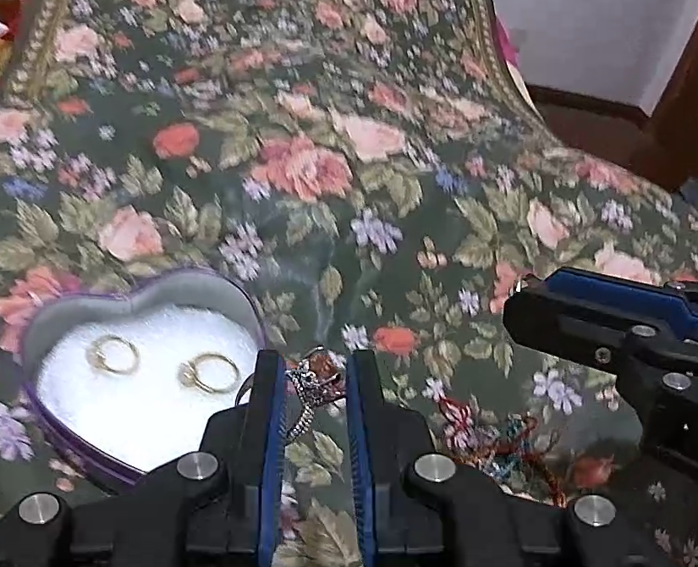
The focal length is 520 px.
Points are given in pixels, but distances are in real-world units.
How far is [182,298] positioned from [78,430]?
73 mm

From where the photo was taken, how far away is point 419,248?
11.49 inches

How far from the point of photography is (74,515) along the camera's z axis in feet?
0.220

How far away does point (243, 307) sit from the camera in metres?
0.214

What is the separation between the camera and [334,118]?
35.1 cm

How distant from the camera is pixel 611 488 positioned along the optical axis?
0.716ft

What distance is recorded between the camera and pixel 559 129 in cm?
185.4

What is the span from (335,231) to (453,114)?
0.428 meters

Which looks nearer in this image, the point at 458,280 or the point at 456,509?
the point at 456,509

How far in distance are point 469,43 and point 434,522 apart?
83.7 centimetres

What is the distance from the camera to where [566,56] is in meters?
1.820

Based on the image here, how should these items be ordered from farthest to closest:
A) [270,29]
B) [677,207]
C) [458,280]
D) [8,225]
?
[270,29]
[677,207]
[458,280]
[8,225]

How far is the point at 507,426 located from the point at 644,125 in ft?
7.956

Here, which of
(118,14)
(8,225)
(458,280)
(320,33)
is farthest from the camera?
(320,33)

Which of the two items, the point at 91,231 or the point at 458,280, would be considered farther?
the point at 458,280

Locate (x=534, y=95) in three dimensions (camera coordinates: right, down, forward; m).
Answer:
(0.763, -0.747, 1.922)

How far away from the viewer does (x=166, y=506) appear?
0.230ft

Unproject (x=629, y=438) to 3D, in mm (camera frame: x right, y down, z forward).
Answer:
(144, 82, 232)

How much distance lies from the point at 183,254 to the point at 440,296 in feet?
0.464

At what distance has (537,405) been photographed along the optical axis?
0.255 meters

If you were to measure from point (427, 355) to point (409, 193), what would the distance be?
0.098m

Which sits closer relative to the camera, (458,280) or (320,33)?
(458,280)

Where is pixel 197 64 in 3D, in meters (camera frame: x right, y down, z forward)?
(-0.165, -0.239, 0.518)
